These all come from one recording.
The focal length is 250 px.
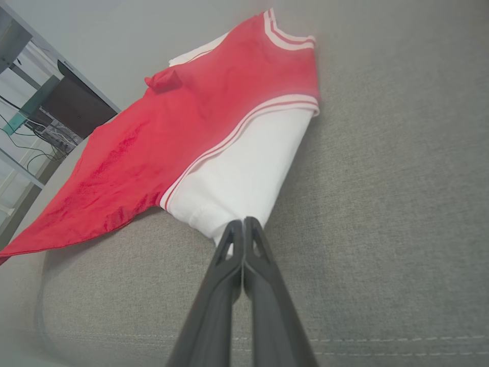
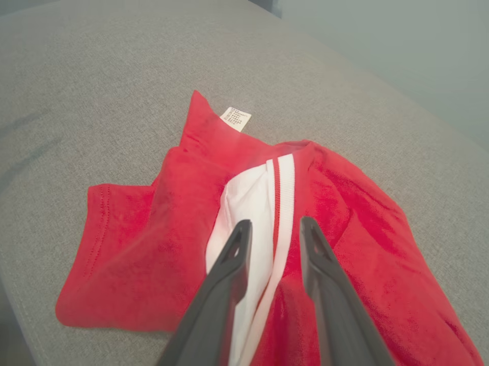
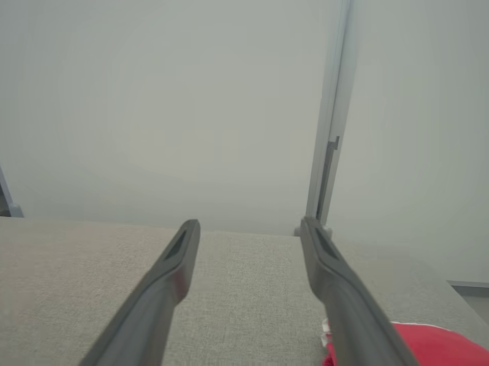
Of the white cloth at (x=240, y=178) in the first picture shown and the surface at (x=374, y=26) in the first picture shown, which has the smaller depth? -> The white cloth at (x=240, y=178) in the first picture shown
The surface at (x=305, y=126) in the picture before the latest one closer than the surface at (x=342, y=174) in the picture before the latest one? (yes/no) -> No
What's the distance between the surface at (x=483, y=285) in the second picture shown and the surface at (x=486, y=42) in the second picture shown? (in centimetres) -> 52.8 cm
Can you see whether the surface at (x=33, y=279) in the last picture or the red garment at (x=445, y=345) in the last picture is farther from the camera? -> The surface at (x=33, y=279) in the last picture
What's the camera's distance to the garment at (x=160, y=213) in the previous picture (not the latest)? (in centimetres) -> 16.2 cm
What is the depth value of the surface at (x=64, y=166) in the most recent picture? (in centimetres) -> 76.7 cm
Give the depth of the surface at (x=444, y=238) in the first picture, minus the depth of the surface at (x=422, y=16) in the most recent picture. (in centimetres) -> -44.3 cm
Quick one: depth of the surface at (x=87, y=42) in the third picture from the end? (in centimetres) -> 80.6 cm
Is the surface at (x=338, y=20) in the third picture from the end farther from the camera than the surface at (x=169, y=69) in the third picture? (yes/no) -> No
